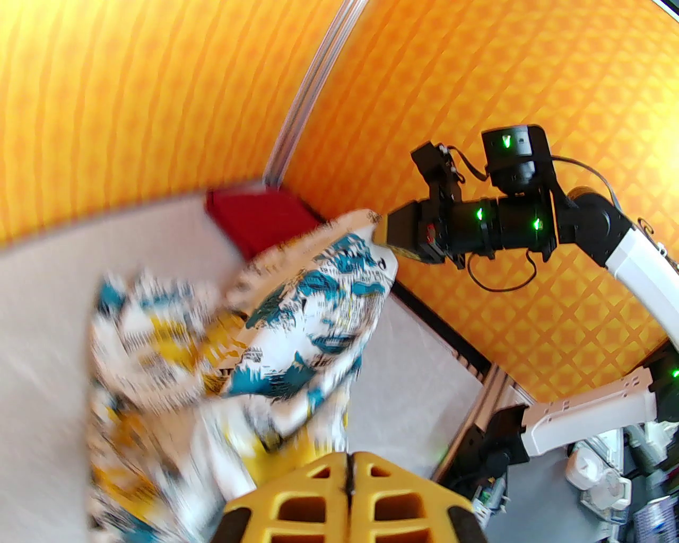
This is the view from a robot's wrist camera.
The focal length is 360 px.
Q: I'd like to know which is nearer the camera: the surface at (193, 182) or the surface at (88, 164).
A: the surface at (88, 164)
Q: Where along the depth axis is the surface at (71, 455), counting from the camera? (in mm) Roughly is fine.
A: roughly 266 mm
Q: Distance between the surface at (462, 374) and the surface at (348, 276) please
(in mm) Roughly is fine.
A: roughly 380 mm
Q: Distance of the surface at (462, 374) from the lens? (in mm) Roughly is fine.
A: roughly 647 mm
